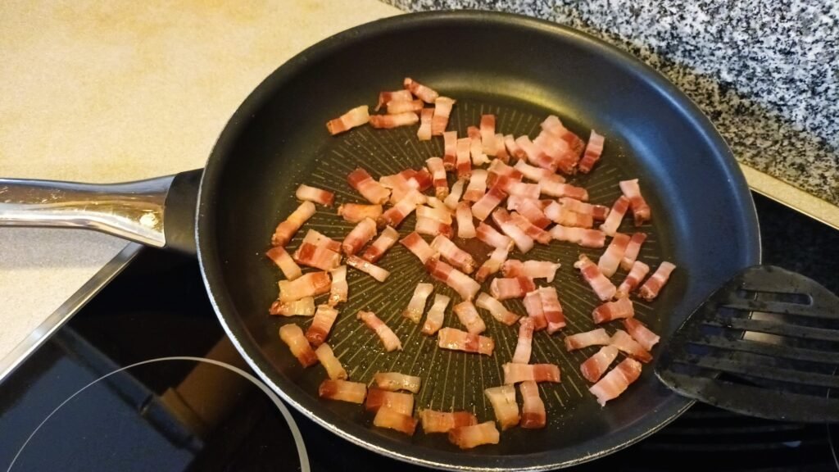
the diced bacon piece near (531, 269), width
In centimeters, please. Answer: Somewhere near 0.9 cm.
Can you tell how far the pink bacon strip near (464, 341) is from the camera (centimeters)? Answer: Depth: 44.9 cm.
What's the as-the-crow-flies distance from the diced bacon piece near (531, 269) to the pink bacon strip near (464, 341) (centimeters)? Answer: It comes to 5.5 cm.
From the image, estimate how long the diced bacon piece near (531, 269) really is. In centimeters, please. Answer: I'd guess 2.9 cm.
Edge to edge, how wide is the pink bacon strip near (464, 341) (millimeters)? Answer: My estimate is 9 mm.
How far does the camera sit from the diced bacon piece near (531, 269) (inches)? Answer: Around 18.6 in.
